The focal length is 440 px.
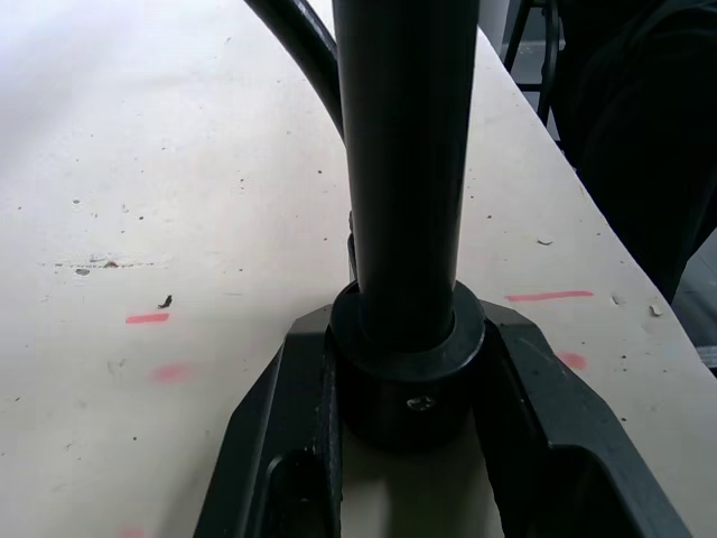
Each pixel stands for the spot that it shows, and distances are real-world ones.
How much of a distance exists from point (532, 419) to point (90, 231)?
5.46 inches

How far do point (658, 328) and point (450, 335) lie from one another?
6.4 centimetres

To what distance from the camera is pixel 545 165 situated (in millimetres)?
153

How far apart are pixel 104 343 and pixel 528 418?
9.8 centimetres

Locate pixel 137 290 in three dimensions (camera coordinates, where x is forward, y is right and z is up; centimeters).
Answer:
(12.0, -6.1, -0.7)

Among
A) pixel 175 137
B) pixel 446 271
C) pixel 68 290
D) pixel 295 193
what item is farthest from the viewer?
pixel 175 137

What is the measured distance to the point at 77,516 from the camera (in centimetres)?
8.0

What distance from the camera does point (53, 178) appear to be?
162 mm

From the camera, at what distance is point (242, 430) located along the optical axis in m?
0.062

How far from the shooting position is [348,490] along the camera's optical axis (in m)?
0.082

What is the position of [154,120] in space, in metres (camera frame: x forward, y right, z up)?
(0.189, -0.089, 0.063)

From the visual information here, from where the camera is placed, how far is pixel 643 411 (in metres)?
0.089

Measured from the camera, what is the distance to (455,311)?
3.09 inches

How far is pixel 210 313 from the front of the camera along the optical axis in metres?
0.113

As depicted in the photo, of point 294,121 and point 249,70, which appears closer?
point 294,121

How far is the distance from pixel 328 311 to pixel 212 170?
9.7 centimetres

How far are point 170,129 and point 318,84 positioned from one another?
132mm

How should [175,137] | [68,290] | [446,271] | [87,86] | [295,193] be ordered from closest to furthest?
[446,271], [68,290], [295,193], [175,137], [87,86]

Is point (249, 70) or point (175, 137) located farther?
point (249, 70)

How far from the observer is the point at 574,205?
0.137 metres

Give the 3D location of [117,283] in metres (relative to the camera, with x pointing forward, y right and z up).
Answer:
(0.122, -0.068, -0.005)

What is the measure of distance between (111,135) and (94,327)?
0.351 feet

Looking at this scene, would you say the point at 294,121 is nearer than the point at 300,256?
No
